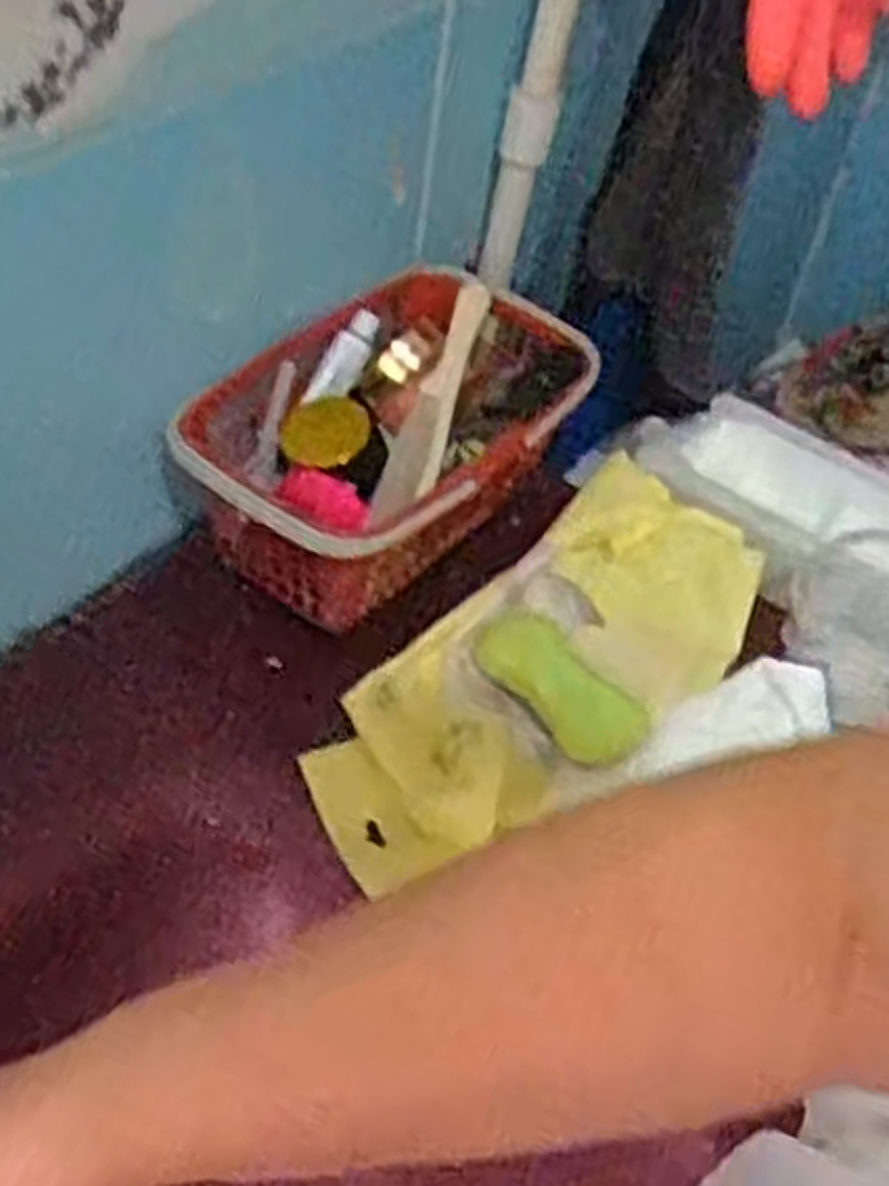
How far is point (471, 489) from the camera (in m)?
0.64
